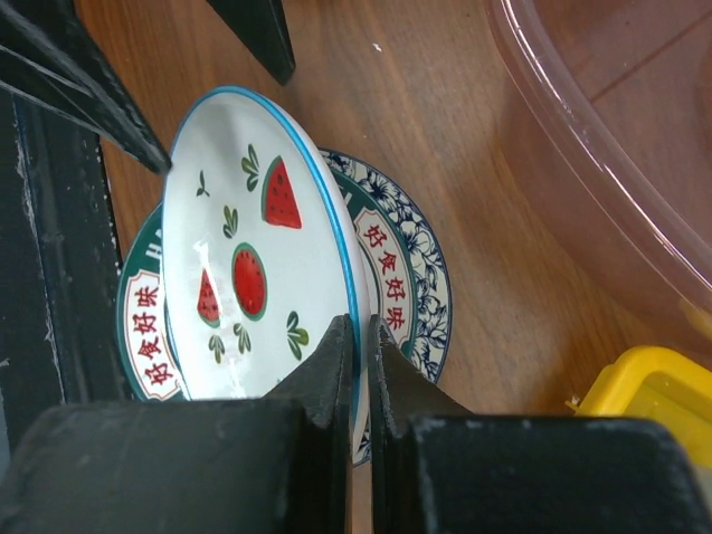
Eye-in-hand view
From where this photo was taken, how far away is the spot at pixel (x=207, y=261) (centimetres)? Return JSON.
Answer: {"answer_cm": 26.0}
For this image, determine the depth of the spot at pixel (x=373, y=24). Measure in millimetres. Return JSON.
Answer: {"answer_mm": 321}
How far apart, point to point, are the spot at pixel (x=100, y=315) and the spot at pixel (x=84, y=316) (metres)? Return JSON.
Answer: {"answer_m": 0.013}
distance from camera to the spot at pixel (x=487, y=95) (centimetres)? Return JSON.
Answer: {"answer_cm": 30.1}
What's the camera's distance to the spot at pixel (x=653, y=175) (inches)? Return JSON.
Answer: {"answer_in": 10.9}
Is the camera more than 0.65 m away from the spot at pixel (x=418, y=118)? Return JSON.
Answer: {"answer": false}
